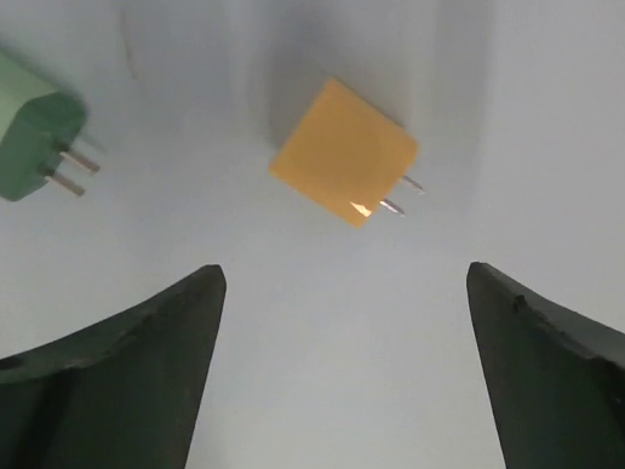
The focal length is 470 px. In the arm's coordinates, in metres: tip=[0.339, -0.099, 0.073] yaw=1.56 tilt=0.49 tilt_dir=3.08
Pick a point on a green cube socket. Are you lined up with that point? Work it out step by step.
Green cube socket: at (18, 124)
Spot straight below the gripper: (342, 226)
Gap right in the picture ≈ -0.112 m
Gap up in the picture ≈ 0.043 m
Picture right, in the arm's axes = (cos(yaw), sin(yaw)) = (cos(1.56), sin(1.56)) = (0.011, 1.000)
Picture up, in the arm's axes = (-sin(yaw), cos(yaw)) = (-1.000, 0.011)
Move = gap right · picture right + gap up · picture up = -0.112 · (0.011, 1.000) + 0.043 · (-1.000, 0.011) = (-0.044, -0.112) m
Target = tip + move = (0.339, -0.099) + (-0.044, -0.112) = (0.295, -0.211) m
Distance to move = √((-0.044)² + (-0.112)²) = 0.120 m
Lined up (within 0.02 m)? 0.120 ≥ 0.02, so no
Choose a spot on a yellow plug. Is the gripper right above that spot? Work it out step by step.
Yellow plug: at (347, 154)
Spot straight below the gripper: (342, 226)
Gap right in the picture ≈ 0.002 m
Gap up in the picture ≈ 0.028 m
Picture right, in the arm's axes = (cos(yaw), sin(yaw)) = (cos(1.56), sin(1.56)) = (0.011, 1.000)
Picture up, in the arm's axes = (-sin(yaw), cos(yaw)) = (-1.000, 0.011)
Move = gap right · picture right + gap up · picture up = 0.002 · (0.011, 1.000) + 0.028 · (-1.000, 0.011) = (-0.028, 0.002) m
Target = tip + move = (0.339, -0.099) + (-0.028, 0.002) = (0.311, -0.097) m
Distance to move = √((-0.028)² + 0.002²) = 0.028 m
Lined up (within 0.02 m)? 0.028 ≥ 0.02, so no
